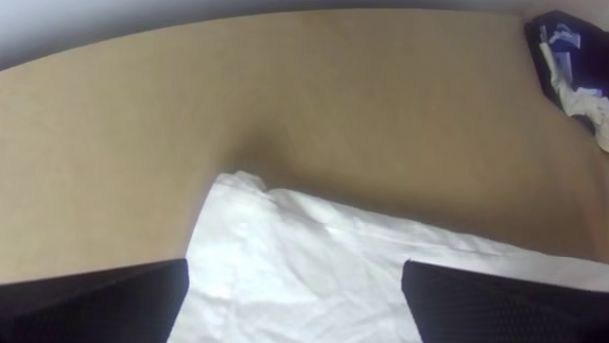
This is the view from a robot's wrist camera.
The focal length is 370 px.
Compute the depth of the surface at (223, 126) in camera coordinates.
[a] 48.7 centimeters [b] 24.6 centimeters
[b] 24.6 centimeters
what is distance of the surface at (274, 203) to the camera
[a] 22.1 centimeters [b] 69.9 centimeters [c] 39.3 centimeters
[a] 22.1 centimeters
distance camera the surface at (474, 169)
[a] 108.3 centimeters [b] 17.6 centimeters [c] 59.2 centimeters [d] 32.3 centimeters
[d] 32.3 centimeters
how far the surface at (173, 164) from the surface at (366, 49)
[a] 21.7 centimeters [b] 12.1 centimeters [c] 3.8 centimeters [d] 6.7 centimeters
[a] 21.7 centimeters
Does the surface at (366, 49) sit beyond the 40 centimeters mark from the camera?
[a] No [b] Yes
[a] No
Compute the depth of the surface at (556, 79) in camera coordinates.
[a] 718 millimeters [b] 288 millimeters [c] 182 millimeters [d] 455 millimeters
[d] 455 millimeters
